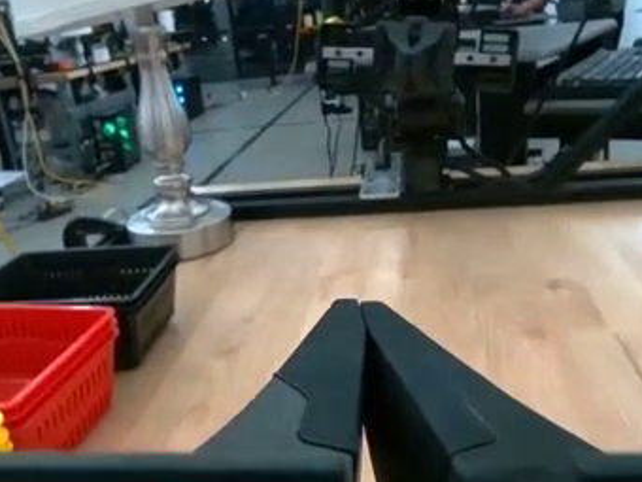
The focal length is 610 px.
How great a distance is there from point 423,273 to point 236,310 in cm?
17.9

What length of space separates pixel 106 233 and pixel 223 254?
0.15 m

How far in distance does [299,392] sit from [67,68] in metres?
4.21

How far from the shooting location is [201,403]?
417 millimetres

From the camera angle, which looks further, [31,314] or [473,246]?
[473,246]

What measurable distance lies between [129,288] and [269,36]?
195.62 inches

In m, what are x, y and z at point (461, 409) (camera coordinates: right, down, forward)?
(0.015, 0.019, 0.068)

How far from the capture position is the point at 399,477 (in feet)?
0.26

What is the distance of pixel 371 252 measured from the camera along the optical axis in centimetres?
64.0

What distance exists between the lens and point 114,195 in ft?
11.90

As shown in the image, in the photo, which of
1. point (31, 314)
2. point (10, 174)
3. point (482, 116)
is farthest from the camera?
point (10, 174)

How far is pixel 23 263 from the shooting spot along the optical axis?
536 millimetres

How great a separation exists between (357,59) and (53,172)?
3.62 m

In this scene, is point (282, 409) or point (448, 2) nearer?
point (282, 409)

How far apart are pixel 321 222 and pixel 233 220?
0.12 metres

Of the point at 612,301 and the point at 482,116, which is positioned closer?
the point at 612,301

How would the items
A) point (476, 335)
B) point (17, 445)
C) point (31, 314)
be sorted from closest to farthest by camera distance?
point (17, 445), point (31, 314), point (476, 335)

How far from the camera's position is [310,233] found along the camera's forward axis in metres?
0.71

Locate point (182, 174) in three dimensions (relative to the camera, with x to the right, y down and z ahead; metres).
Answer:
(-0.158, -0.075, 0.691)

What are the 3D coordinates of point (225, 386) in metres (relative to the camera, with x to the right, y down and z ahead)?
(-0.068, 0.103, 0.434)

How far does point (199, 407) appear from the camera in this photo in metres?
0.41

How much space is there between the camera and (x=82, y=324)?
0.41 meters

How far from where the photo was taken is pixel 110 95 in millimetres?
4155
